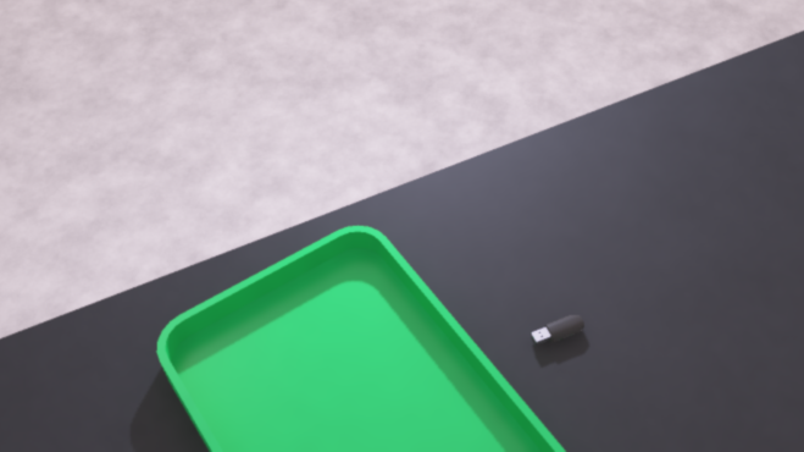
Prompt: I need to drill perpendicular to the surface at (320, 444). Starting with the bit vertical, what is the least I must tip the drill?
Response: 0 degrees

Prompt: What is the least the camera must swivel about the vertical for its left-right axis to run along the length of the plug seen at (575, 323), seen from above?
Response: 21 degrees

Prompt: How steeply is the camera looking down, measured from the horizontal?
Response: 52 degrees

